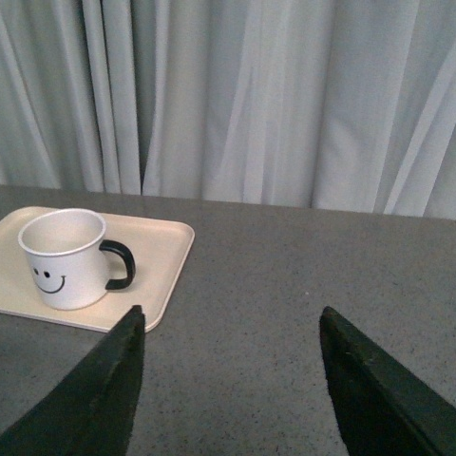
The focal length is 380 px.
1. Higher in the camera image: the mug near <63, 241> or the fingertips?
the mug near <63, 241>
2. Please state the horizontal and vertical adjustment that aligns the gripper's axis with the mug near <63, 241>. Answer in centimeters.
18.3 left, 17.8 down
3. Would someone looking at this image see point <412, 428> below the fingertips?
yes
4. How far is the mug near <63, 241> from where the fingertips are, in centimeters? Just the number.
41.6
